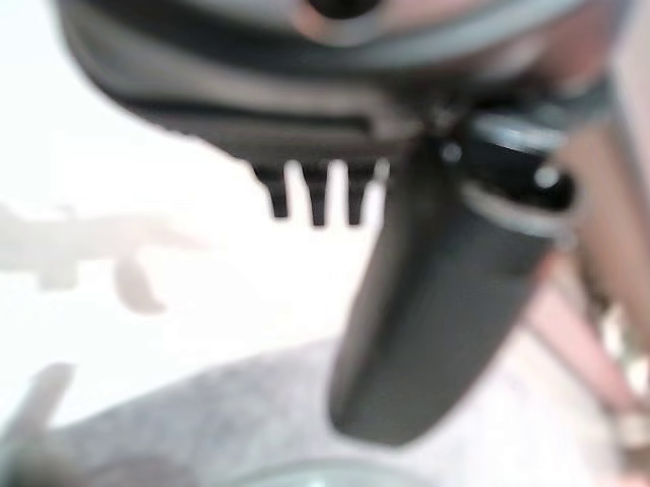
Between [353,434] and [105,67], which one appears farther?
[353,434]

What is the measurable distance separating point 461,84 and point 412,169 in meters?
0.017

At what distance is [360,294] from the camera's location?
76 mm

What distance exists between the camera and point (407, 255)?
0.197 ft

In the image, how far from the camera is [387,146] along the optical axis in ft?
0.227

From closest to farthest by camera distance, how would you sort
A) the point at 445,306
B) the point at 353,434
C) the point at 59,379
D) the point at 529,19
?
the point at 529,19, the point at 445,306, the point at 353,434, the point at 59,379

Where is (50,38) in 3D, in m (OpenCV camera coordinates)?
(-0.362, -0.272, 0.378)

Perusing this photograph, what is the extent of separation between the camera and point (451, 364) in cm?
6.6

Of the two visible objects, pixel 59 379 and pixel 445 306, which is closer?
pixel 445 306

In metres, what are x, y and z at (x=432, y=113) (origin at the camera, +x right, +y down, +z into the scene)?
(0.016, -0.025, 0.054)

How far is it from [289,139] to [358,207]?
11.3cm

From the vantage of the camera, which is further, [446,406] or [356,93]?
[446,406]

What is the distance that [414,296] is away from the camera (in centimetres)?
6.1

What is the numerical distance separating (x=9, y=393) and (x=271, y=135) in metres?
0.435

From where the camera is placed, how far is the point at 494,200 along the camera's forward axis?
0.049 meters

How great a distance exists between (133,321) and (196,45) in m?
0.421

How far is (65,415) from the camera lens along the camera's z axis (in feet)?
1.065

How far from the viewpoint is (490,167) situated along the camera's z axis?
0.053 meters

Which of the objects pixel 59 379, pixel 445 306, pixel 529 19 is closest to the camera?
pixel 529 19

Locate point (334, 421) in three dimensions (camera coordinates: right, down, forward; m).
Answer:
(-0.002, 0.051, 0.095)

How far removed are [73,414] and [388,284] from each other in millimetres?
428

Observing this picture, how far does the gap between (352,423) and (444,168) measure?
7.3 cm

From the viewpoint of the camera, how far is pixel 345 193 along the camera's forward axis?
0.170 meters
